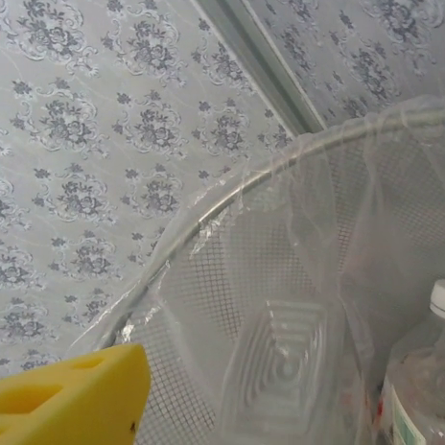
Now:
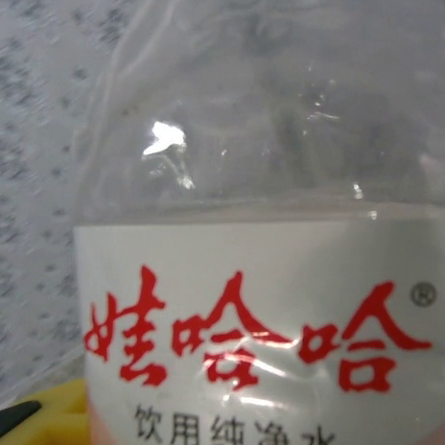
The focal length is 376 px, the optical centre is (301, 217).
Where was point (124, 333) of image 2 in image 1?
moved
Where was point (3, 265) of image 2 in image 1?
[22, 305]
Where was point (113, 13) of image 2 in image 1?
[32, 6]
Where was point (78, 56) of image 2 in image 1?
[12, 67]
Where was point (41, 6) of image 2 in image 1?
out of view
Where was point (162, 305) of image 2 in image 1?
moved
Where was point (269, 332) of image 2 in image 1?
moved
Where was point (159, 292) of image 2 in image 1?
moved
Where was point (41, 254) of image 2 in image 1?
[56, 287]
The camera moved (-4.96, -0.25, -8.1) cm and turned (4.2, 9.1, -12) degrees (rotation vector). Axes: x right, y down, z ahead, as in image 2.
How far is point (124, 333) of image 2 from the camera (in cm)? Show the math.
In image 1: it moved, so can't triangulate
Depth by eye ≈ 5.8 cm
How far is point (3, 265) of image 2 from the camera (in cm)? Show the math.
In image 1: (22, 305)
Lens distortion: small
With the camera's turn undone = (22, 305) rotated by (-4.2, -9.1, 12) degrees = (-108, 273)
Parallax in x = -108 − 3 = -111 px
Pixels from centre = -108 − 301 = -409 px
Depth = (focal length × move right − pixels from centre × move ahead) / parallax = (376 × (-4.96) − (-409) × (-8.1)) / (-111) = (-1864.96 − 3312.9) / (-111) = -5177.86 / (-111) = 46.6 cm
